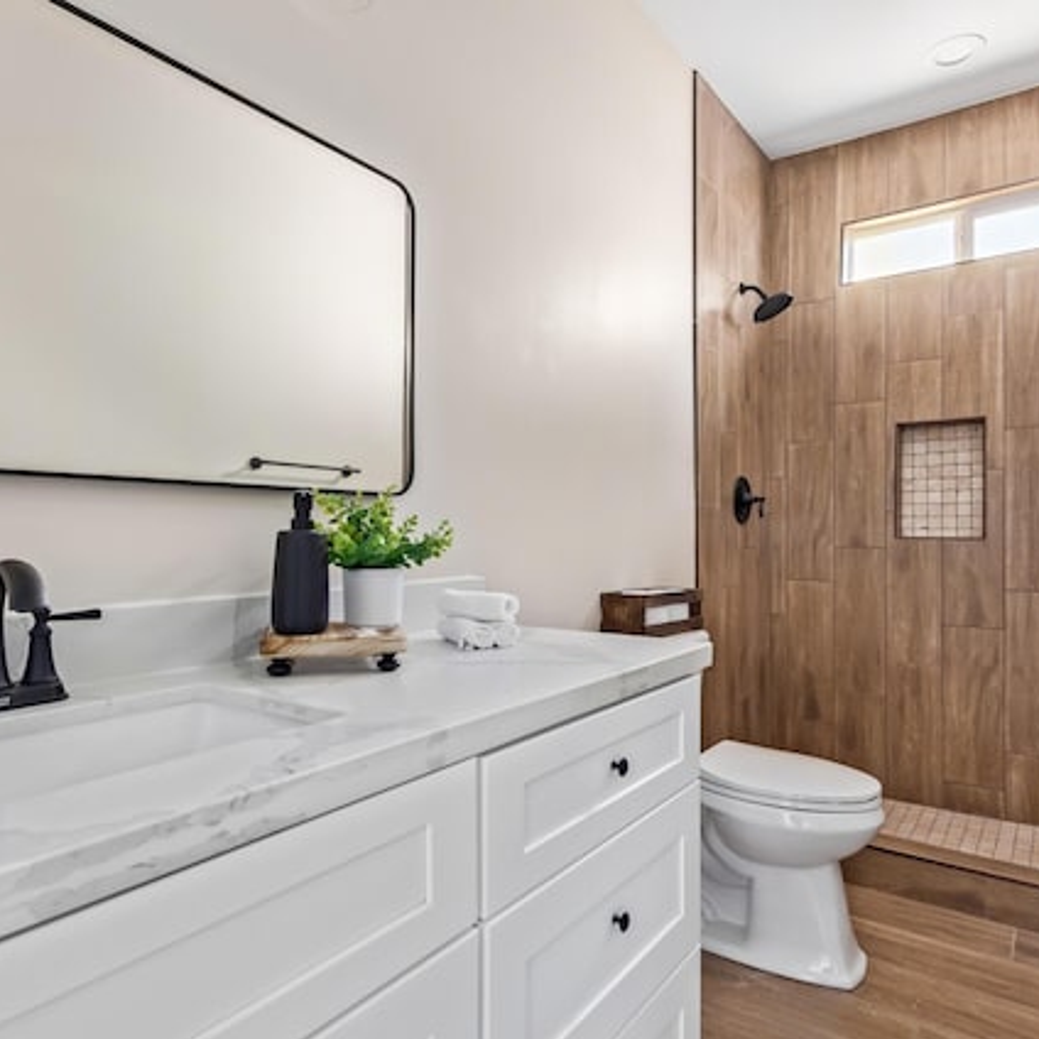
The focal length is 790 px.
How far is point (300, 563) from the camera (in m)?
1.16
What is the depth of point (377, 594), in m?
1.26
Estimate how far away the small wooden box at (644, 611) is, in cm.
213.9
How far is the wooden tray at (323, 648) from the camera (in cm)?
114.1
